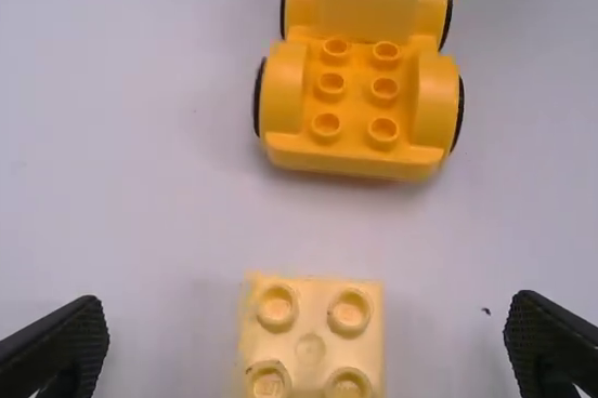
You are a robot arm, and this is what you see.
**Question:** How far back from the lens is the light yellow block seen at column 311, row 365 in cm?
**Answer:** Its depth is about 8.9 cm.

**Question:** What is the two-direction offset between the gripper axis and the light yellow block seen at column 311, row 365 in cm?
**Answer:** Adjust 0.1 cm right and 0.5 cm down.

